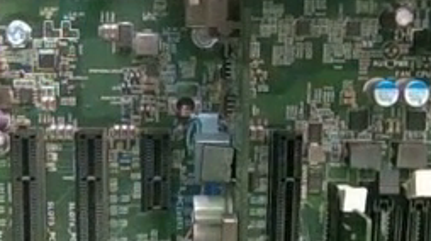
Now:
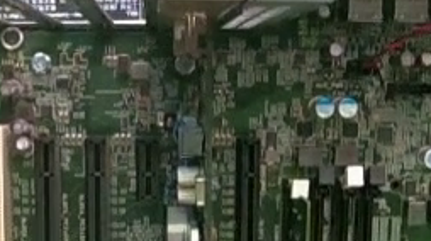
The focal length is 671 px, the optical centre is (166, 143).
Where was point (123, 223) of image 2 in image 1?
[124, 238]
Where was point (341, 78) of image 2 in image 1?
[407, 55]
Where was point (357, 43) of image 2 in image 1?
[428, 8]
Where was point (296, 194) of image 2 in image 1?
[349, 206]
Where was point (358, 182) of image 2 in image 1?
out of view
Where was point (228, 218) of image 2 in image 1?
[258, 232]
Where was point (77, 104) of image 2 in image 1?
[65, 87]
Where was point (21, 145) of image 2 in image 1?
out of view
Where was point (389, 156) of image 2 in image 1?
out of view
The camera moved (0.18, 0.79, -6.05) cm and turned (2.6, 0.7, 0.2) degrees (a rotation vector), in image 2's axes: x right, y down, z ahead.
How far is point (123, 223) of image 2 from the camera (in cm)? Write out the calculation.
Same point in image 1: (124, 238)
Lens distortion: small
With the camera's turn undone = (124, 238) rotated by (-2.6, -0.7, -0.2) degrees = (116, 270)
Parallax in y = 270 − 223 = 47 px
Pixels from centre = 270 − 143 = 127 px
Depth = (focal length × move down − pixels from centre × move ahead) ÷ parallax = (671 × 0.79 − 127 × (-6.05)) ÷ 47 = (530.09 − (-768.35)) ÷ 47 = 1298.44 ÷ 47 = 27.6 cm
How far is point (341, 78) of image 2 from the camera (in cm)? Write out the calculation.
Same point in image 1: (407, 55)
Lens distortion: small
With the camera's turn undone = (407, 55) rotated by (-2.6, -0.7, -0.2) degrees = (396, 85)
Parallax in x = 396 − 341 = 55 px
Pixels from centre = 396 − 166 = 230 px
Depth = (focal length × move right − pixels from centre × move ahead) ÷ parallax = (671 × 0.18 − 230 × (-6.05)) ÷ 55 = (120.78 − (-1391.5)) ÷ 55 = 1512.28 ÷ 55 = 27.5 cm
